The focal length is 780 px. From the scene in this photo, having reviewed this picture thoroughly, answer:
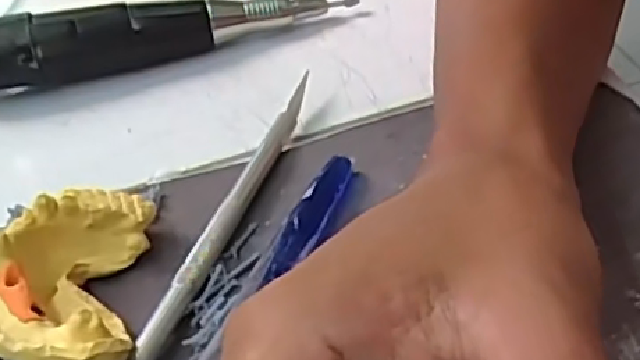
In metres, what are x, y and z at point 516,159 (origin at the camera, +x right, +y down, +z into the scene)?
(0.048, -0.005, 0.187)

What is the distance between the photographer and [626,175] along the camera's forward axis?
0.262m

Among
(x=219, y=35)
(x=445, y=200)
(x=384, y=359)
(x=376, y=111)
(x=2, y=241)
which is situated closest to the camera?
(x=384, y=359)

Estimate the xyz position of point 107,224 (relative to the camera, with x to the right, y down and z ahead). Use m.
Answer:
(-0.067, 0.014, 0.251)

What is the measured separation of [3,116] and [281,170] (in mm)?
129

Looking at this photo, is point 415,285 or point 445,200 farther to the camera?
point 445,200

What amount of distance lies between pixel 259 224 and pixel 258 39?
111 millimetres

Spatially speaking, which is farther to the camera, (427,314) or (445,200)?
(445,200)

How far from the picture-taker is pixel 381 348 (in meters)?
0.150

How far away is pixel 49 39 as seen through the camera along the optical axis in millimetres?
320

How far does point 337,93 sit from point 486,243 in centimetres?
16.6

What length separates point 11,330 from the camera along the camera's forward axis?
215mm

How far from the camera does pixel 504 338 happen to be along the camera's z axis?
0.448 ft

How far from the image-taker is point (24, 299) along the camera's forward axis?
0.220 metres

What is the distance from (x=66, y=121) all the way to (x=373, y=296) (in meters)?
0.209

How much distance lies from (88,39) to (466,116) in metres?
0.176

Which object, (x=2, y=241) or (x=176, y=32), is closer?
(x=2, y=241)

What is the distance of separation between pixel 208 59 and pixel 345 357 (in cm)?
21.5

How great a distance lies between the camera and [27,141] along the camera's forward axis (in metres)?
0.323

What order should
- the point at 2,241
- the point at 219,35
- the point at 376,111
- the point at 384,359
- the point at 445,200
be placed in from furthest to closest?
the point at 219,35, the point at 376,111, the point at 2,241, the point at 445,200, the point at 384,359

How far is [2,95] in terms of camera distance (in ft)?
1.083

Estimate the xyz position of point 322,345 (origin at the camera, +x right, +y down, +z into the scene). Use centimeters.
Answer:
(0.0, 3.1, 14.6)

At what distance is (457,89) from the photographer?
229 mm
